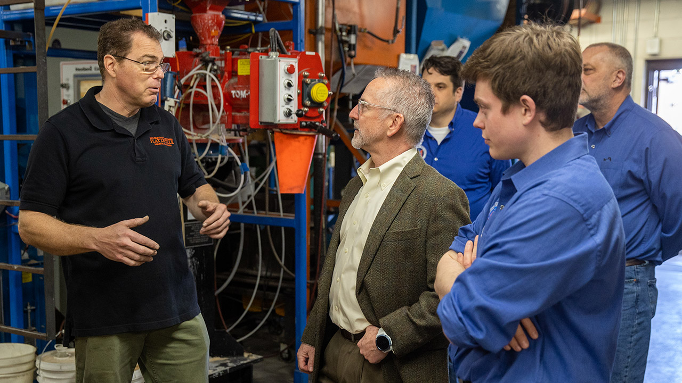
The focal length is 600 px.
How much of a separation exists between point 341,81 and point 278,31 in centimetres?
50

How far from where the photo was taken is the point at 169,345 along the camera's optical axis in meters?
2.20

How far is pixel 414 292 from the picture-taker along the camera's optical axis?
187 cm

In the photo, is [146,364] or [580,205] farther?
[146,364]

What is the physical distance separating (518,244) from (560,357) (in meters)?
0.26

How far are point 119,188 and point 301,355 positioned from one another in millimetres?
852

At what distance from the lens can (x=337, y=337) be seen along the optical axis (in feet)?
6.55

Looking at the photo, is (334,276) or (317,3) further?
(317,3)

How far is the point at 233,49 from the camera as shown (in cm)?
328

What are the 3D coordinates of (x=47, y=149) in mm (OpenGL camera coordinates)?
(-948, 137, -1924)

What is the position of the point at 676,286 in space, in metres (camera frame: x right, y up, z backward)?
(3.77, -1.08, -6.71)

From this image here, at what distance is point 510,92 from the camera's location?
3.92ft

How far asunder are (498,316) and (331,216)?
3.57 metres

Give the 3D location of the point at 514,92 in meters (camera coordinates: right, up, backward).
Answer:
(0.35, 0.20, -1.19)

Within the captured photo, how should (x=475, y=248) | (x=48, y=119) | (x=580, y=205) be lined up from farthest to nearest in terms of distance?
1. (x=48, y=119)
2. (x=475, y=248)
3. (x=580, y=205)

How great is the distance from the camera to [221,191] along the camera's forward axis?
3793 mm

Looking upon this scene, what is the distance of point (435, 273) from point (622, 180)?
108cm

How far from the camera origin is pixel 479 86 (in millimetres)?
1265

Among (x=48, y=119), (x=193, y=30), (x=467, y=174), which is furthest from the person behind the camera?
(x=193, y=30)

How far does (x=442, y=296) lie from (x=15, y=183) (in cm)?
265

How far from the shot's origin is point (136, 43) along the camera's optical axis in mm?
2115

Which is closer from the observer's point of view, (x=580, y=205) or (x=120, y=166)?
(x=580, y=205)

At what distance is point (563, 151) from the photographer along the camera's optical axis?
1.21 meters
